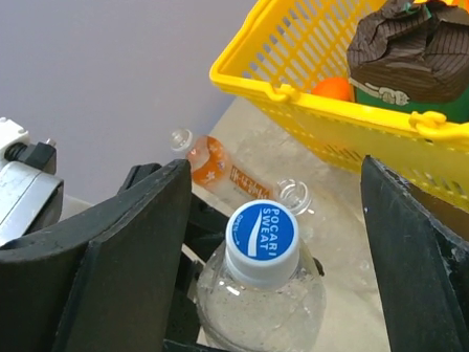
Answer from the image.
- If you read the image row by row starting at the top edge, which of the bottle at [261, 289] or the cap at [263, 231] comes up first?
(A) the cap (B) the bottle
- A
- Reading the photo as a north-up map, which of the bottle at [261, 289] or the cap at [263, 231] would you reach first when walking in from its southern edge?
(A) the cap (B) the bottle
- B
